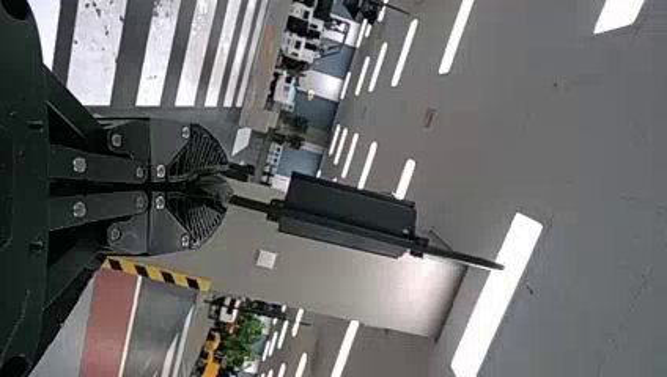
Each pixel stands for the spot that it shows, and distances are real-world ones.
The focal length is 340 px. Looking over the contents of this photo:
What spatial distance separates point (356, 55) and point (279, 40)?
14.913 ft

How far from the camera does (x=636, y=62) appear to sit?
170.6 centimetres

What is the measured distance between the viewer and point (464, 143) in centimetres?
315.9

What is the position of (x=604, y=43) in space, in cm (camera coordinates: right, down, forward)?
(154.0, -81.9, 192.0)

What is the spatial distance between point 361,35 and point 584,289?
9839 mm

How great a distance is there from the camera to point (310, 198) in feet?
5.65

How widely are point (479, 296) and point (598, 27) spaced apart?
6.055 ft

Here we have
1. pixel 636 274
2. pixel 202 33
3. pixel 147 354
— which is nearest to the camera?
pixel 636 274

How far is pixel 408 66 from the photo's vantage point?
562.6 centimetres

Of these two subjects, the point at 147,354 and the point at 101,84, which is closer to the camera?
the point at 101,84

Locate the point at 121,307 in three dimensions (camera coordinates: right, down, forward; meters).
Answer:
(-1.926, 1.097, 3.061)

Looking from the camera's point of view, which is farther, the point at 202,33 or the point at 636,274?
the point at 202,33

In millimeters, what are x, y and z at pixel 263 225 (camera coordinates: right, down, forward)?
(-491, 270, 2365)

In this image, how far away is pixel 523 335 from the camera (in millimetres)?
1930

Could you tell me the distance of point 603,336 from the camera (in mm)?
1504

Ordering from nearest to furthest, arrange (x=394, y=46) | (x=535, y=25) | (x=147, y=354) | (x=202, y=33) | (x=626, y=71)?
(x=626, y=71), (x=535, y=25), (x=202, y=33), (x=147, y=354), (x=394, y=46)

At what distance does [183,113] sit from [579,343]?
3.33 metres

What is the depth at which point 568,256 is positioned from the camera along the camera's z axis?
1.78 m

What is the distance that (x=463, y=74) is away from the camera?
11.753 ft

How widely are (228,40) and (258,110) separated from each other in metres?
2.40

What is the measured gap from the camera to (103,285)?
8.785ft

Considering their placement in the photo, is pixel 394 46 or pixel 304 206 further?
pixel 394 46

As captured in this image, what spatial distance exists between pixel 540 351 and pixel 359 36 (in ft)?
32.61
